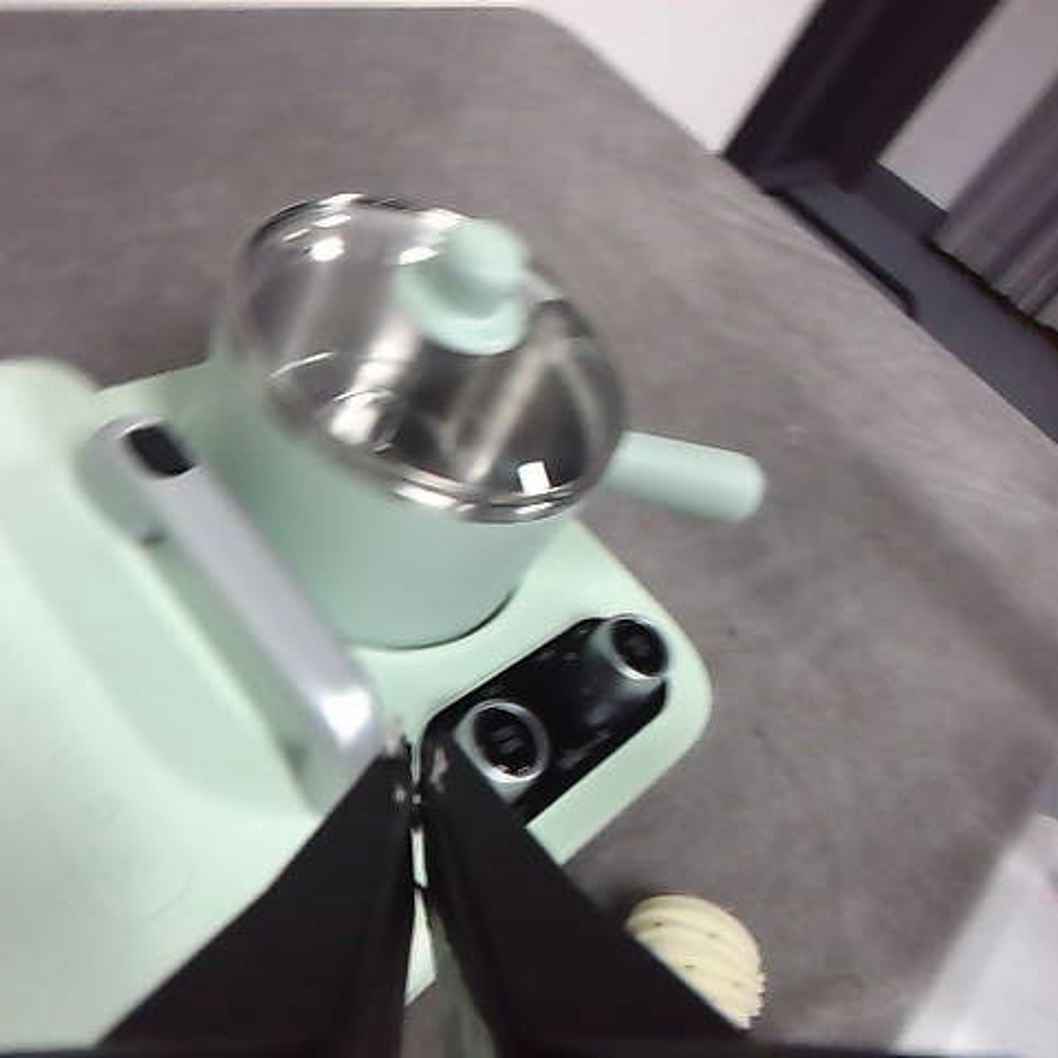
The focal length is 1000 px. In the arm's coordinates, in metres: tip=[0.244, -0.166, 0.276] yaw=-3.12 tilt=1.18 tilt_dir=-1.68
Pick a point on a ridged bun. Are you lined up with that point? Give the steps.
Ridged bun: at (702, 955)
Where the gripper would land if it went straight down: below the image
Error right in the image ≈ 0.185 m
Error up in the image ≈ 0.094 m
Image right, in the arm's axes = (cos(yaw), sin(yaw)) = (cos(-3.12), sin(-3.12)) = (-1.000, -0.022)
Image up, in the arm's axes = (-sin(yaw), cos(yaw)) = (0.022, -1.000)
Move = error right × image right + error up × image up = 0.185 × (-1.000, -0.022) + 0.094 × (0.022, -1.000) = (-0.183, -0.098) m
New position = tip + move = (0.244, -0.166) + (-0.183, -0.098) = (0.061, -0.264) m
Distance to move = √((-0.183)² + (-0.098)²) = 0.208 m
Lined up (within 0.02 m)? 0.208 ≥ 0.02, so no
